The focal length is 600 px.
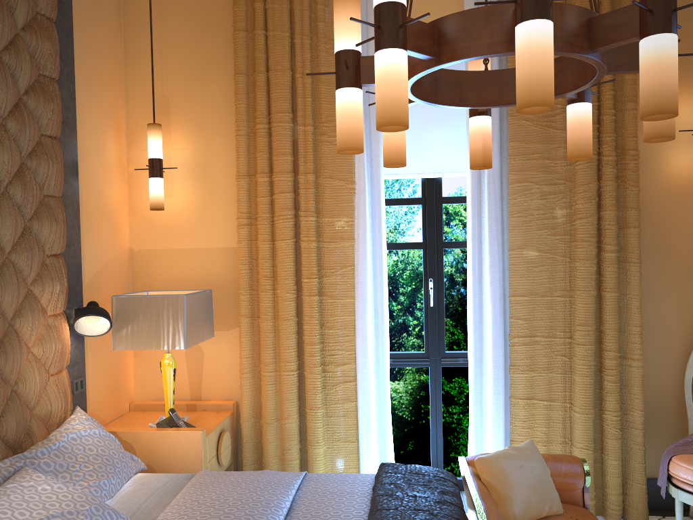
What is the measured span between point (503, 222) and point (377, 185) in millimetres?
808

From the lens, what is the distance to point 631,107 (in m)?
3.48

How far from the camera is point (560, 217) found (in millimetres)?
3588

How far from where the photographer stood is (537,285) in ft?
11.8

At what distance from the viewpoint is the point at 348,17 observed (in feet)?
6.19

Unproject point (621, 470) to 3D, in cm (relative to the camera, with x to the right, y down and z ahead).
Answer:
(162, 116, 354)

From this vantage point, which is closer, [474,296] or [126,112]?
[474,296]

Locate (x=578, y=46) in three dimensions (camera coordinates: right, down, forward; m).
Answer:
(0.62, -0.61, 1.62)

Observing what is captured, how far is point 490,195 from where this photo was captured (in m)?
3.60

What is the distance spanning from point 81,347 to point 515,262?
252 cm

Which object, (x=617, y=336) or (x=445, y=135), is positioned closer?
(x=617, y=336)

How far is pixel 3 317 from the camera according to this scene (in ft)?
8.43

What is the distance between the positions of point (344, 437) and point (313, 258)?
1131 mm

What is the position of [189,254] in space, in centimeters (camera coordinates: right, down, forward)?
(-103, -12, 394)

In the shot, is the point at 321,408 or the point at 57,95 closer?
the point at 57,95

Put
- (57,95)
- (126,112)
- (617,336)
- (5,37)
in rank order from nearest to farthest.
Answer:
(5,37)
(57,95)
(617,336)
(126,112)

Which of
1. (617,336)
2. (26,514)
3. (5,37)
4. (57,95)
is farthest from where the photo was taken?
(617,336)

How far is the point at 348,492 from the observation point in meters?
2.70

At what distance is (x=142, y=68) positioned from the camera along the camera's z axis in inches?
155

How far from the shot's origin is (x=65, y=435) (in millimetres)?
2773

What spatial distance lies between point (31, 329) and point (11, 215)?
0.53 meters

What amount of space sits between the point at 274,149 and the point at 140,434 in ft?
5.94

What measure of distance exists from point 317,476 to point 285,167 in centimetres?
180
